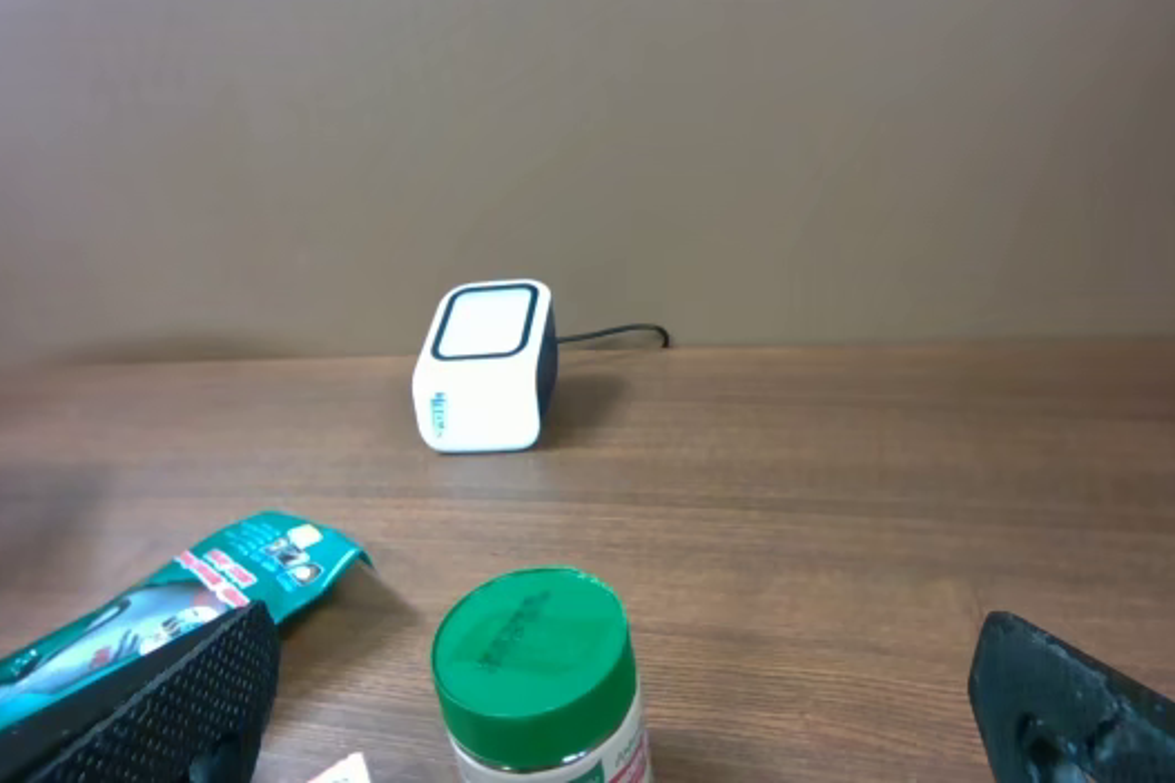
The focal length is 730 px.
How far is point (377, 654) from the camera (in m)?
0.349
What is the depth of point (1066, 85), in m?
0.491
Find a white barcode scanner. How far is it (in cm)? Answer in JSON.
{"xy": [484, 373], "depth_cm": 49.7}
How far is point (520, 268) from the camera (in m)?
0.640
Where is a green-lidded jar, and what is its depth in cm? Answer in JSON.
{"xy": [533, 659], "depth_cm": 22.6}
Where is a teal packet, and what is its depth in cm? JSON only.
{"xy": [270, 561], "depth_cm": 36.9}
